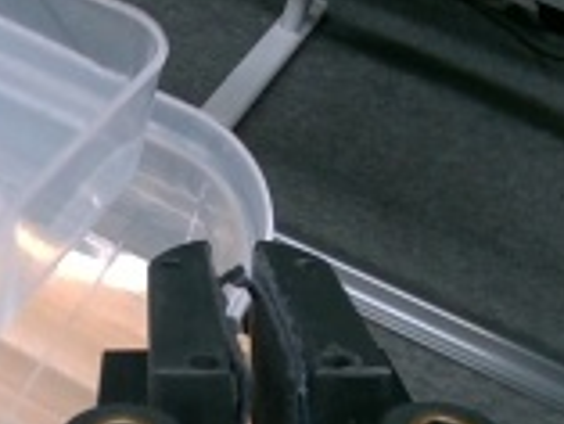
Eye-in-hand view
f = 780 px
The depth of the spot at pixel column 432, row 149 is 150.3 cm.
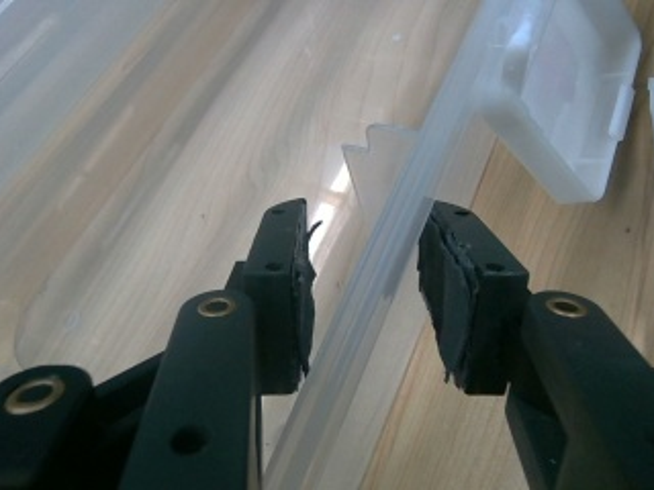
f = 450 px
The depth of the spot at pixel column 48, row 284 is 21.6 cm.
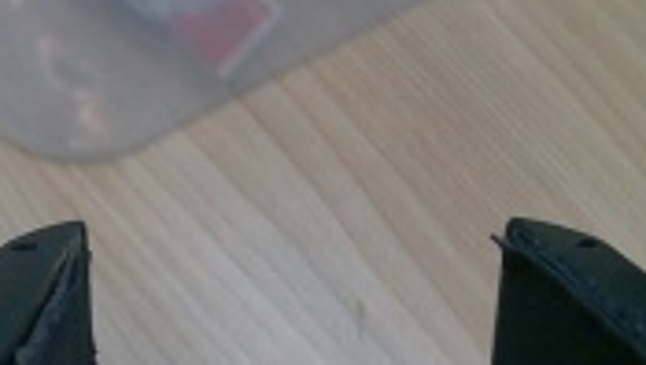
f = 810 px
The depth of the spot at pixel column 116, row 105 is 20.1 cm.
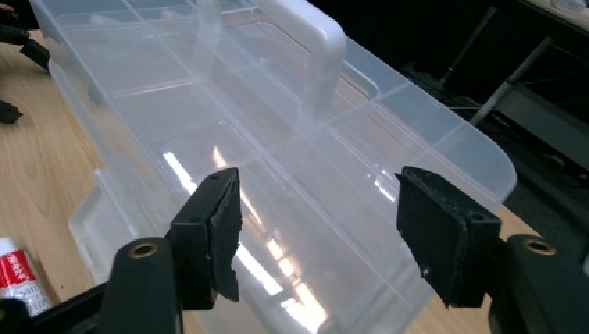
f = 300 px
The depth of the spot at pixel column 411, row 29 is 171.0 cm.
